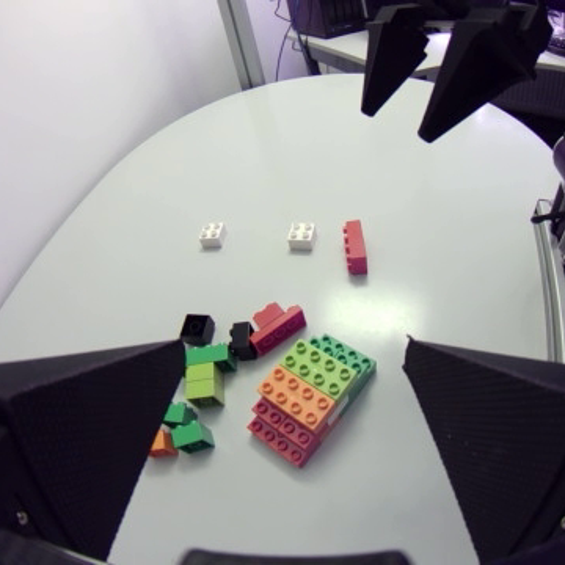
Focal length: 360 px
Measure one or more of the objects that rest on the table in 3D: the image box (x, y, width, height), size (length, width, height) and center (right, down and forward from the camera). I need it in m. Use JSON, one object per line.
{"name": "multicolored toy brick stack", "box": [248, 334, 129, 134], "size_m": [0.116, 0.067, 0.061], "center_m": [0.027, 0.106, 0.312]}
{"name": "lime green toy brick", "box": [185, 372, 39, 36], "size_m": [0.038, 0.024, 0.031], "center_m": [-0.078, 0.115, 0.352]}
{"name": "black toy brick", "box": [229, 322, 28, 39], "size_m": [0.031, 0.023, 0.032], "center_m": [-0.038, 0.066, 0.380]}
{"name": "white toy brick", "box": [287, 223, 28, 28], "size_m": [0.034, 0.028, 0.021], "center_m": [0.027, -0.057, 0.465]}

